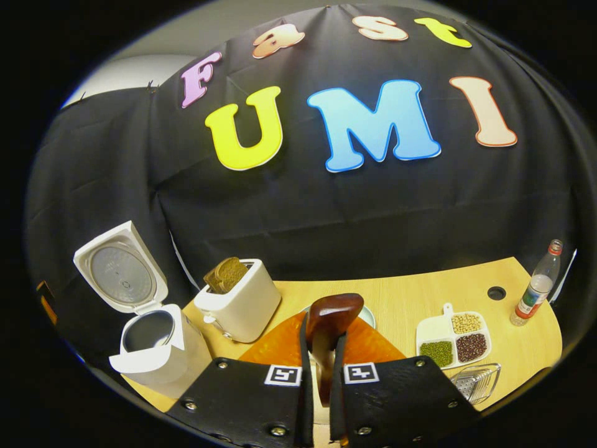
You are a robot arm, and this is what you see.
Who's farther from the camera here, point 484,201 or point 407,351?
point 484,201
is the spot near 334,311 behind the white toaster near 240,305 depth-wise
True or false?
False
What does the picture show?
A gripper holds a brown object over a wooden table with a toaster, an open-lidded white appliance, a divided dish of beans and a bottle, in front of a black curtain with colourful letters.
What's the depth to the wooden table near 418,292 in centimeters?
42.5
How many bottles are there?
Just one bottle.
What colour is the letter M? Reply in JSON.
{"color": "blue"}
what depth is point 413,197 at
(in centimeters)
51.9
